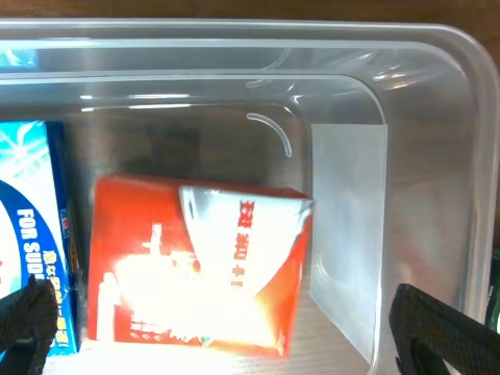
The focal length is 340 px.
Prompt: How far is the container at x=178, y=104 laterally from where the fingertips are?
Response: Left 2.2 cm

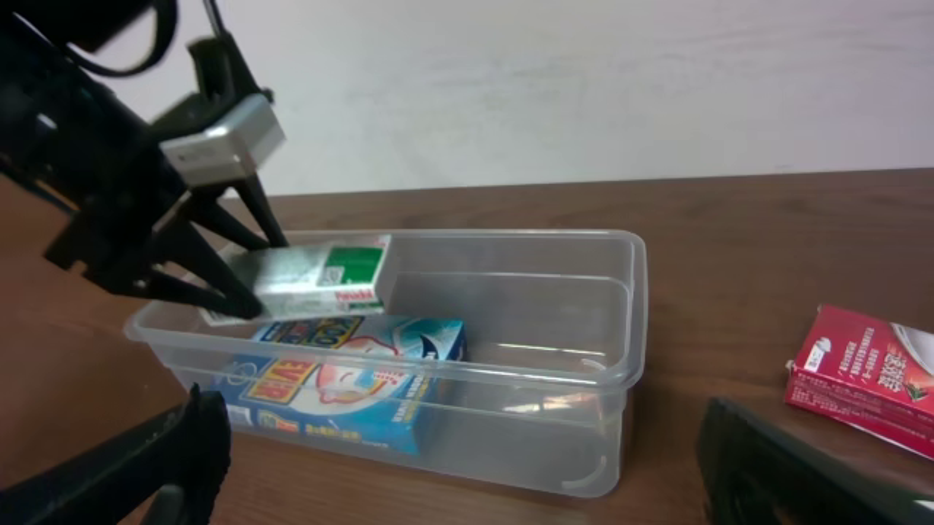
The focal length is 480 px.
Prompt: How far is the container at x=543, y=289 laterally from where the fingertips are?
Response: Right 5.5 cm

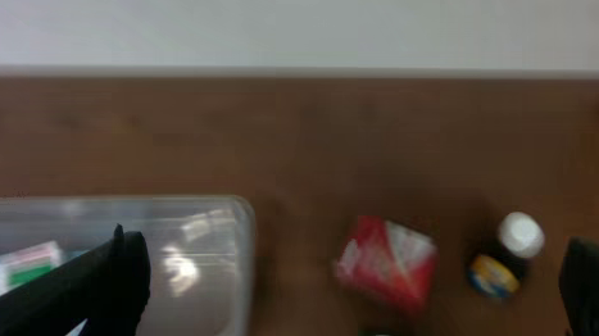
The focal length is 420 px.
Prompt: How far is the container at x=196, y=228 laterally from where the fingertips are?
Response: Left 15.8 cm

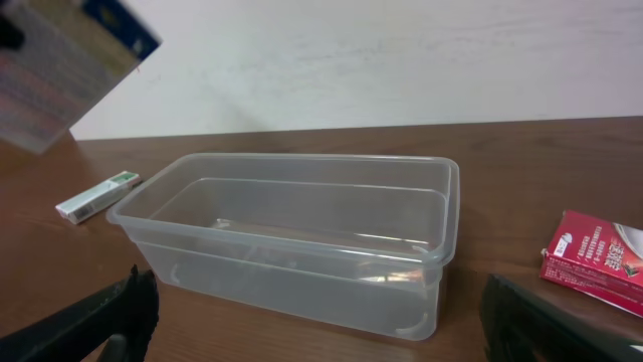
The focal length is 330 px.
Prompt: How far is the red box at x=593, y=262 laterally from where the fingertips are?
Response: Right 20.9 cm

